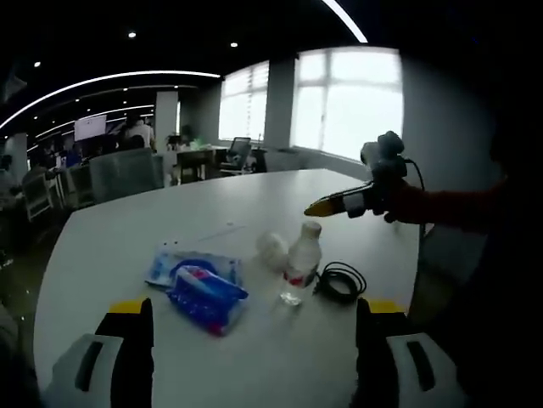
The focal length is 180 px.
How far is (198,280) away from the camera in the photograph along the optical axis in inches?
12.25

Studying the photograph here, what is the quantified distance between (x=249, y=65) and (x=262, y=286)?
4.152 metres

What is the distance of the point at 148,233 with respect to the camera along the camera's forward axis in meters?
0.502

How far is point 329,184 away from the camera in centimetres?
102.7

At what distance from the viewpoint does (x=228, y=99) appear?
353.9 cm

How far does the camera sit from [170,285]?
33.4 cm

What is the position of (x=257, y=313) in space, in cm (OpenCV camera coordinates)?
(-1.6, 18.5, 30.2)

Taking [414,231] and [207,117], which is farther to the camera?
[207,117]

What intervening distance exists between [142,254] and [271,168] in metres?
1.749

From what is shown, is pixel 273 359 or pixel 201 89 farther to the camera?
pixel 201 89

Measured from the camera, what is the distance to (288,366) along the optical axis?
205 mm

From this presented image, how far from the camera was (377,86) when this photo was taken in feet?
4.556

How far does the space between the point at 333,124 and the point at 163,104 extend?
468.4 centimetres

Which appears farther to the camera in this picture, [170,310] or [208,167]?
[208,167]

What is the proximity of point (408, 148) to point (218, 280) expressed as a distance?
6.822 ft

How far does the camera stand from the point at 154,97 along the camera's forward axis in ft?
12.132

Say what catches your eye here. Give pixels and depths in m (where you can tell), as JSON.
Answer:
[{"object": "paper cup", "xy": [271, 248], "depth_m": 0.449}, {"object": "clear water bottle", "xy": [299, 263]}, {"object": "coiled black cable", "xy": [339, 280]}, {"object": "white table", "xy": [127, 238], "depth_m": 0.465}]

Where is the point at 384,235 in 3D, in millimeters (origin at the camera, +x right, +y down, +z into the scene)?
(471, 82, 600)
